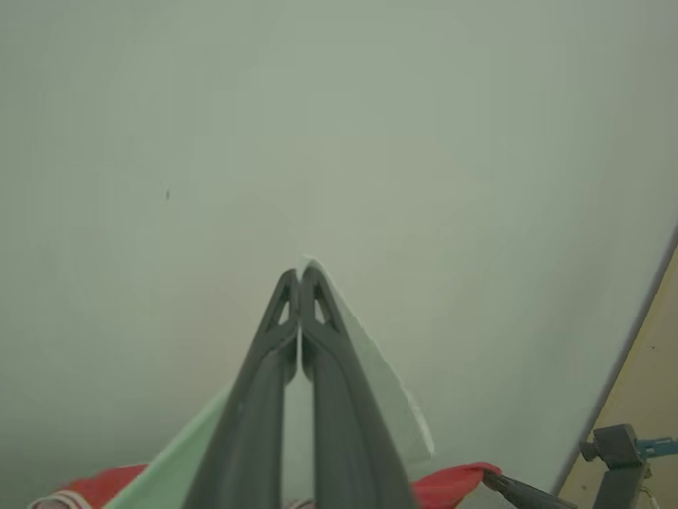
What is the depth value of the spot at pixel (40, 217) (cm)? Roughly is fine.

about 33cm

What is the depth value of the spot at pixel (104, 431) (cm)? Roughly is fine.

about 34cm

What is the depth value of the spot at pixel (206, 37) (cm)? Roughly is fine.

about 38cm

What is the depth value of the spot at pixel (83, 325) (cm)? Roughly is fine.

about 37cm

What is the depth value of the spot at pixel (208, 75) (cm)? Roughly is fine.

about 40cm

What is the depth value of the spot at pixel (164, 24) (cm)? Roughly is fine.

about 36cm

